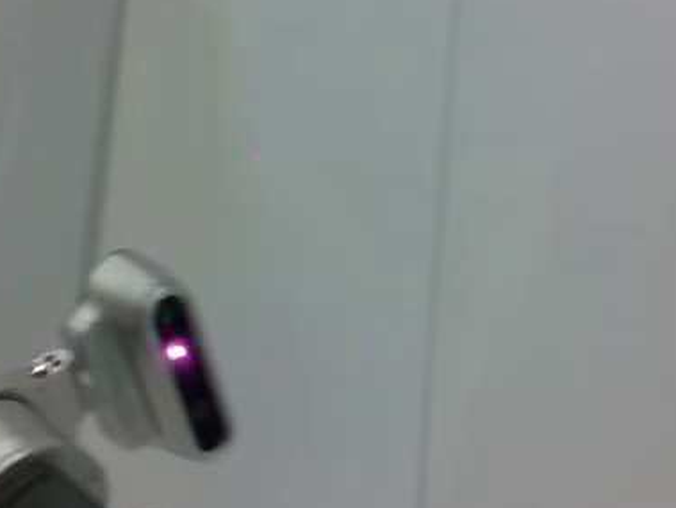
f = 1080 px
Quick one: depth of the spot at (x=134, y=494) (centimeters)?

approximately 115.2 cm

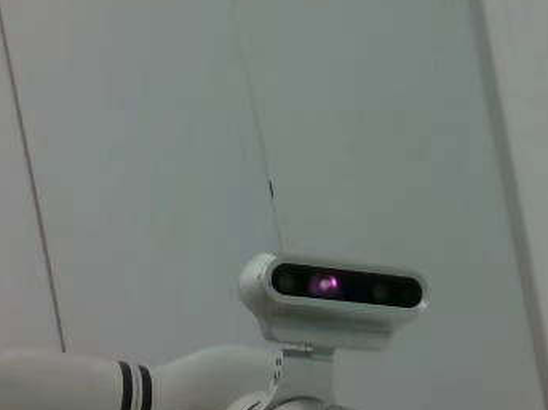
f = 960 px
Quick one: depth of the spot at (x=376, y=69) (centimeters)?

approximately 149.9 cm

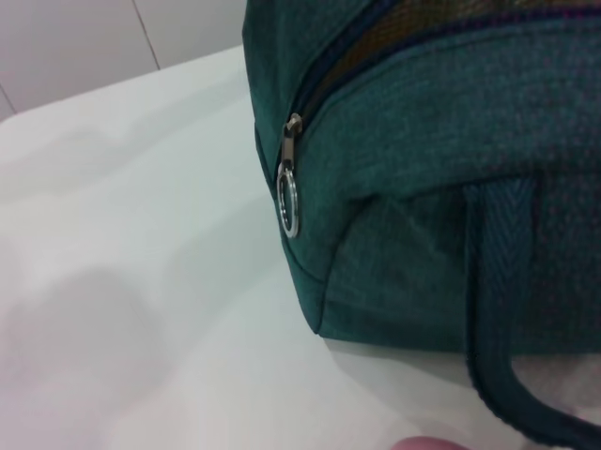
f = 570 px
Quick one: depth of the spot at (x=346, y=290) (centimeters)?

approximately 23.0 cm

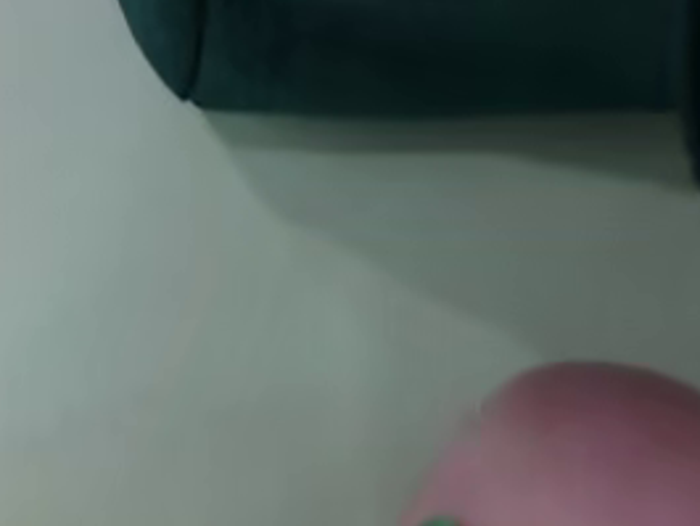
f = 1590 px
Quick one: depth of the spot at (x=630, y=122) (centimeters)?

approximately 30.1 cm

